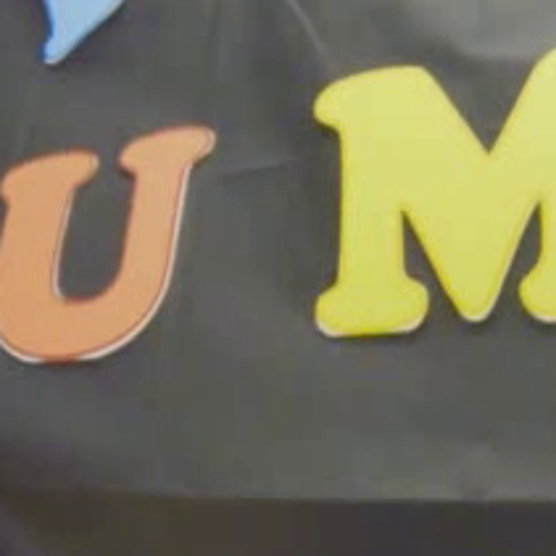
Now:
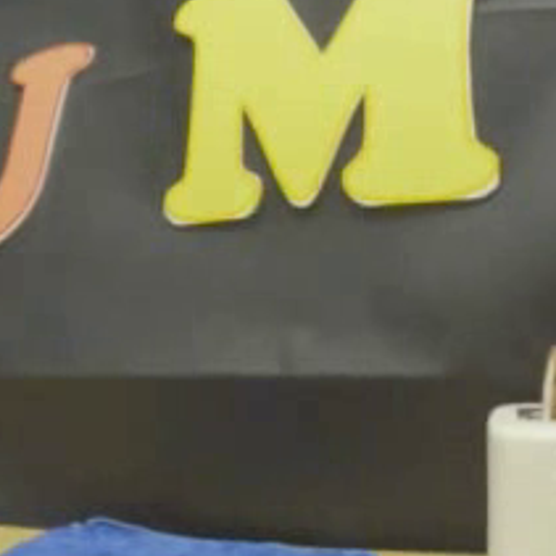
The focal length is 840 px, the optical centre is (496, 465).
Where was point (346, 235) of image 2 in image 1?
[522, 351]
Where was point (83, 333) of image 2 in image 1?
[227, 445]
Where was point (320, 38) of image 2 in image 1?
[484, 136]
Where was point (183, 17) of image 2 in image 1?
[323, 105]
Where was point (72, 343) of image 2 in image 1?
[215, 456]
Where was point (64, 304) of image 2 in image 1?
[200, 415]
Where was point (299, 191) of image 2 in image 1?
[471, 303]
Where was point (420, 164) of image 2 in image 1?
out of view
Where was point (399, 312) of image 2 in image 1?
out of view
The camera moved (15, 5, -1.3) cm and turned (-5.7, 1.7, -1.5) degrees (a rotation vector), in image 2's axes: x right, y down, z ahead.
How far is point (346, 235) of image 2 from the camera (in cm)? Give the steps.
In image 1: (522, 351)
Lens distortion: too large to triangulate
Depth ≈ 76.4 cm
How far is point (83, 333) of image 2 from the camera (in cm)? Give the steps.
In image 1: (227, 445)
Lens distortion: too large to triangulate
Depth ≈ 81.7 cm
